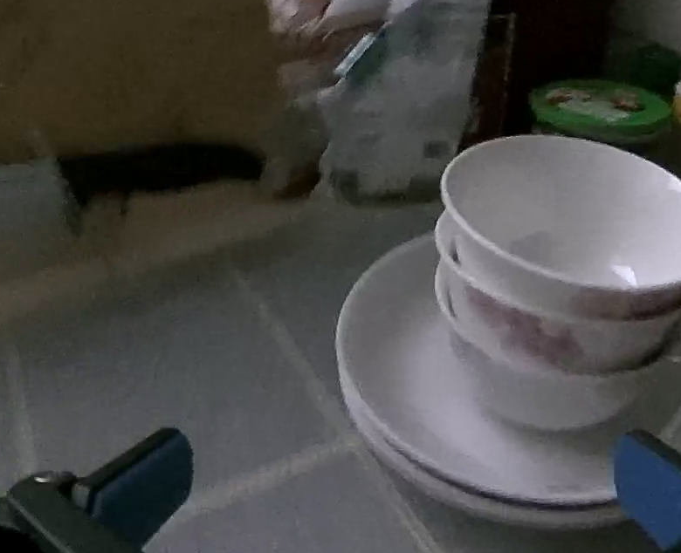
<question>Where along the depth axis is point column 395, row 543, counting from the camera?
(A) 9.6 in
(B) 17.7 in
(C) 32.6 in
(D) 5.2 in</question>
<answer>(A)</answer>
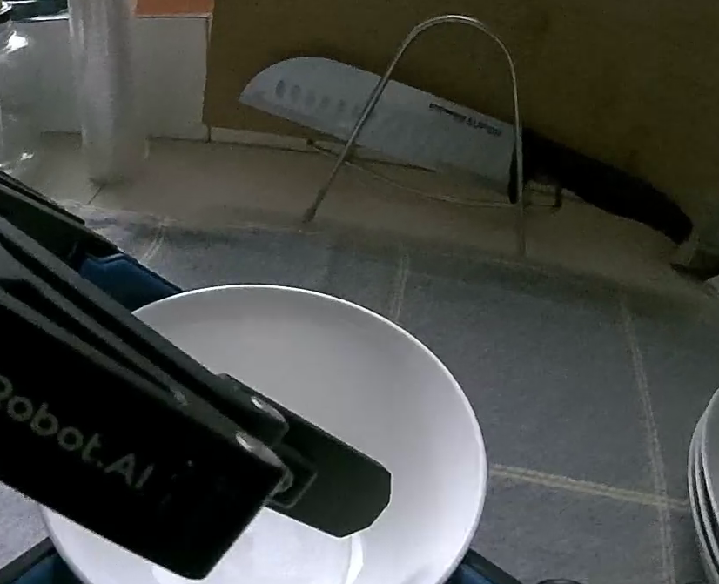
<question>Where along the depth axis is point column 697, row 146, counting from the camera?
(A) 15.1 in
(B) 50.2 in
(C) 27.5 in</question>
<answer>(A)</answer>
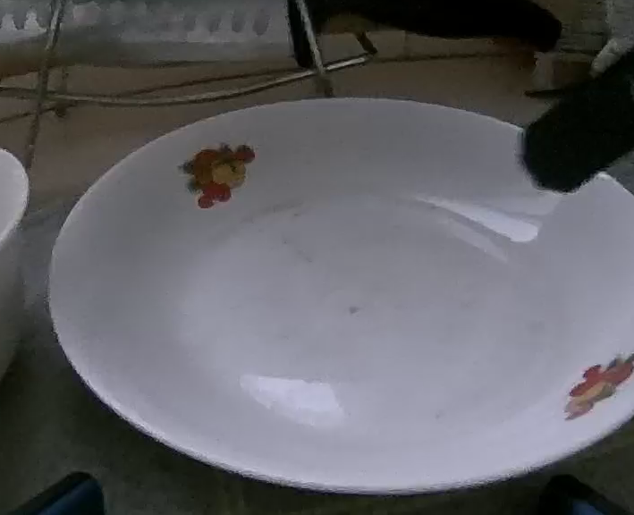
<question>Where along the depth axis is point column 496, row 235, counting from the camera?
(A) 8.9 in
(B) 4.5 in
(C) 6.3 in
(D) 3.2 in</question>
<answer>(A)</answer>
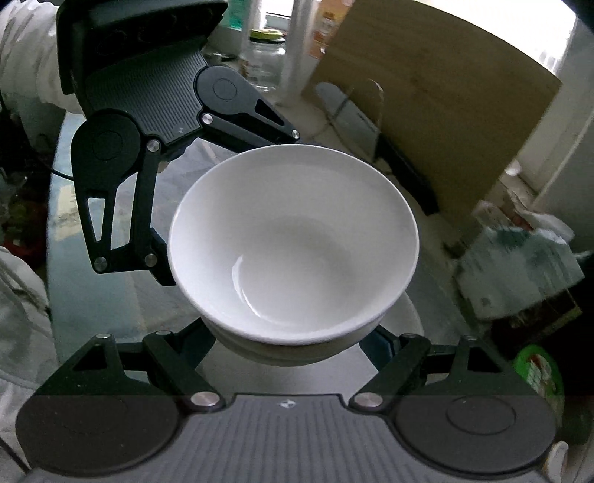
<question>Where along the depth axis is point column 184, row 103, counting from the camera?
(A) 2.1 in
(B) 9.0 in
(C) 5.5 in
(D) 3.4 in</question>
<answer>(C)</answer>
